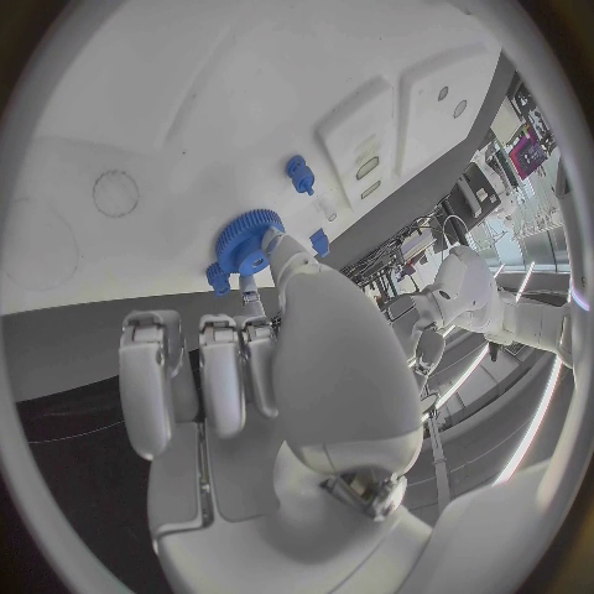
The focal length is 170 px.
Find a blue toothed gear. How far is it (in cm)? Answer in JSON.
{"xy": [238, 248], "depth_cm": 12.1}
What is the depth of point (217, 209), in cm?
9.5
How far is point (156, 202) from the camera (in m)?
0.065
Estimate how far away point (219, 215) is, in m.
0.100
